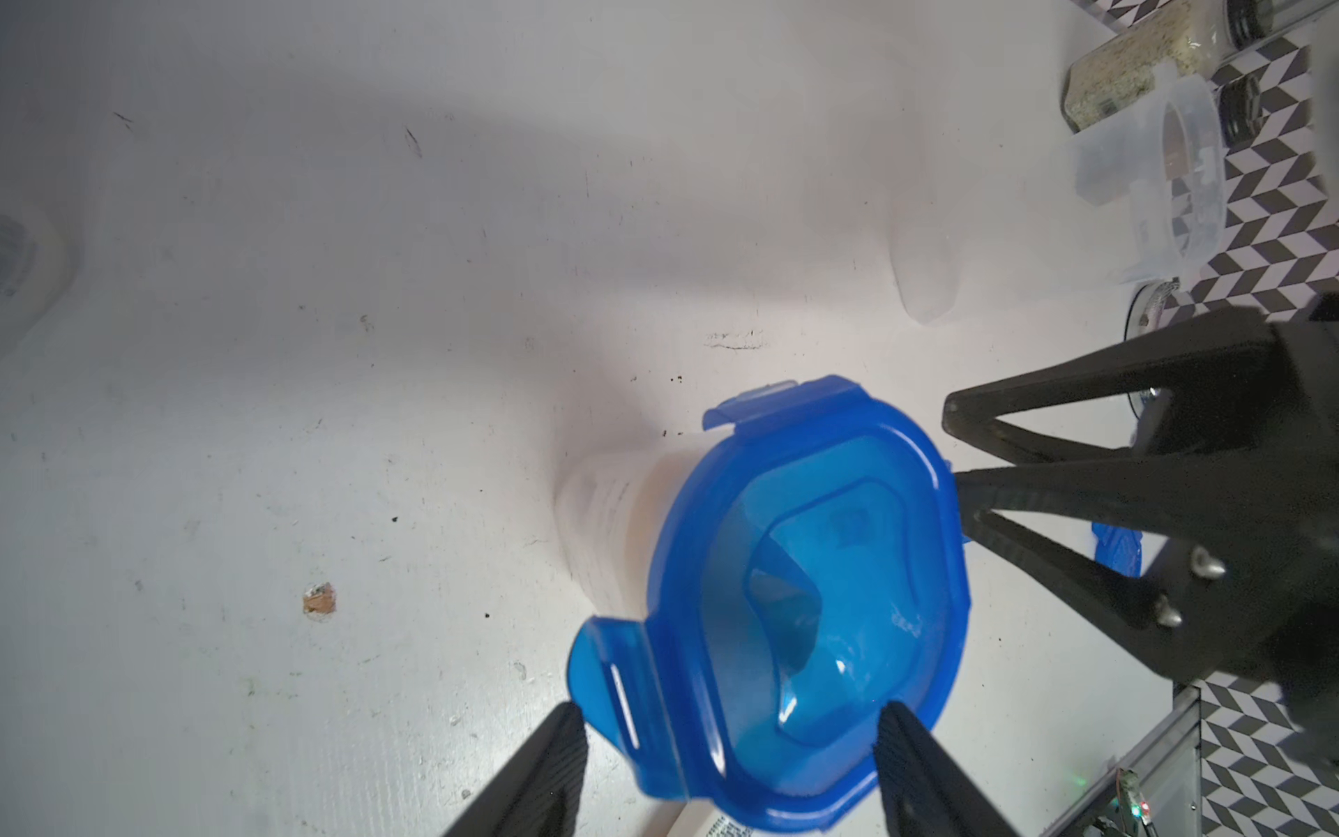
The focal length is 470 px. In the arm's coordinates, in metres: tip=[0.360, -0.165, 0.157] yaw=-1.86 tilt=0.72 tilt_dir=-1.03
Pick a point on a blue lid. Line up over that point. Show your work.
Blue lid: pixel (820, 612)
Spot straight below the gripper: (712, 714)
Offset right in the picture ≈ 0.025 m
Offset up in the picture ≈ 0.017 m
Picture right, in the arm's axes = (cos(yaw), sin(yaw)) = (cos(-1.86), sin(-1.86)) = (-0.285, -0.958)
Picture up, in the arm's axes = (-sin(yaw), cos(yaw)) = (0.958, -0.285)
Move = offset right · picture right + offset up · picture up = 0.025 · (-0.285, -0.958) + 0.017 · (0.958, -0.285) = (0.009, -0.029) m
New position = tip + move = (0.360, -0.165) + (0.009, -0.029) = (0.369, -0.194) m
Distance to move = √(0.009² + (-0.029)²) = 0.030 m
Lined up already (within 0.02 m)? 0.030 ≥ 0.02, so no
